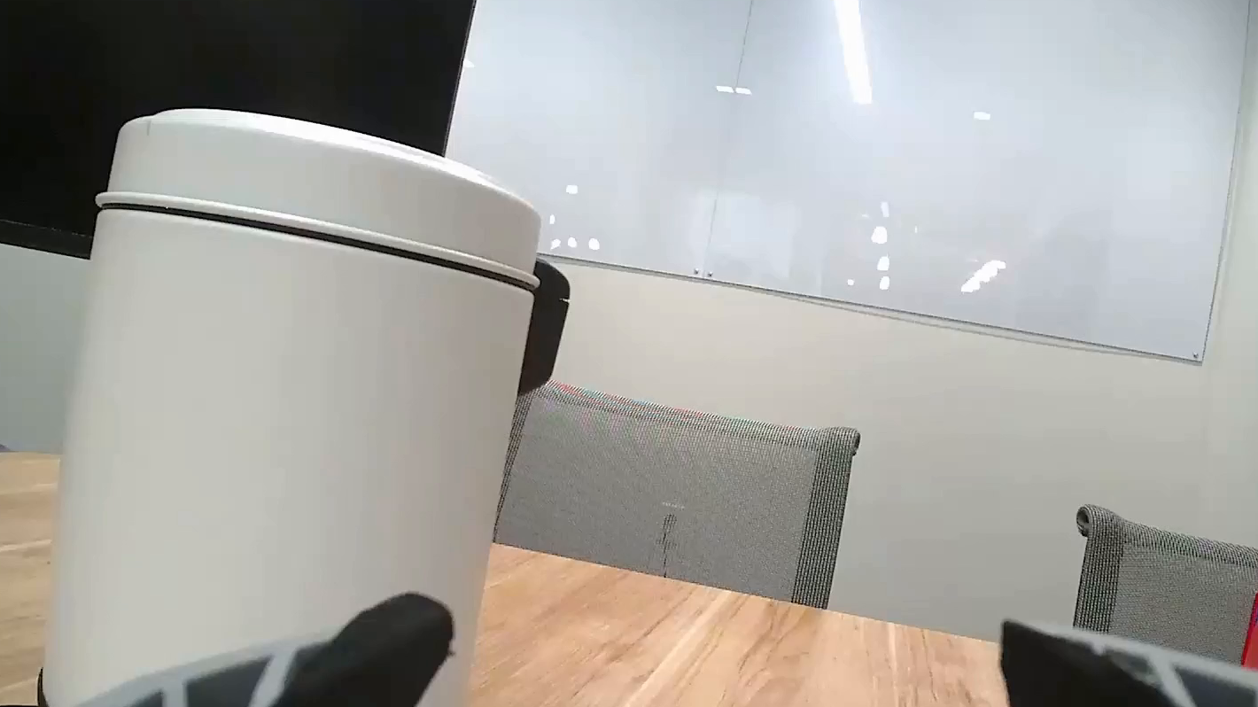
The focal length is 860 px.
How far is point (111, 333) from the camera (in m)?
0.27
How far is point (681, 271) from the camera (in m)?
2.65
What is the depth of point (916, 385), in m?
2.51
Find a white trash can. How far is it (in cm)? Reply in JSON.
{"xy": [309, 299], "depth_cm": 26.3}
